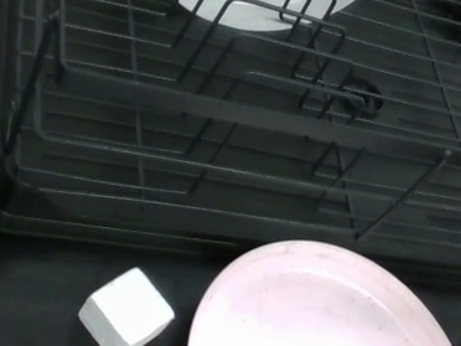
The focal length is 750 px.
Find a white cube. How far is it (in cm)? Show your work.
Position in the image: (123, 314)
Opposite edges: (94, 338), (157, 290)
Span in pixels = √((157 − 94)² + (338 − 290)²) = 79 px
True span ≈ 4.2 cm
Distance from the camera = focal length × true span / span in pixels = 750 × 4.2 / 79 = 39.9 cm
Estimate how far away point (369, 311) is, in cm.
50.2
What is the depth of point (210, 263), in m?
0.475
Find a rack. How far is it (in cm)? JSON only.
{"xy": [148, 123], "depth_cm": 51.0}
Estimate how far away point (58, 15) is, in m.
0.349
